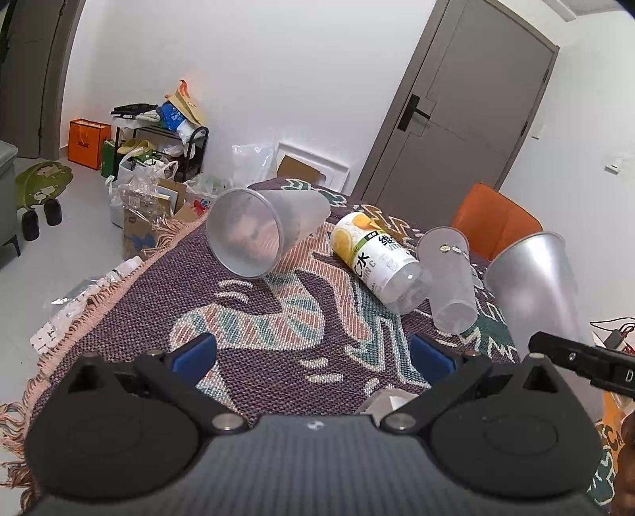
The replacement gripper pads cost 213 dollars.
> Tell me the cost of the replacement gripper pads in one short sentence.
The replacement gripper pads cost 213 dollars.
> What's the z-distance of the orange-label bottle at <377, 262> from the camera (millimeters)? Just the number.
303
> the smaller frosted cup at <449, 286> vs the large frosted cup at <262, 234>, which is further away
smaller frosted cup
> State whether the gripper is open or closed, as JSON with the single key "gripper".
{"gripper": "open"}
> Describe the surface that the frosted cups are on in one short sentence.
They are on a surface covered with a patterned, fringed woven cloth.
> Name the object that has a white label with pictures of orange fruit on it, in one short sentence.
It is a plastic bottle.
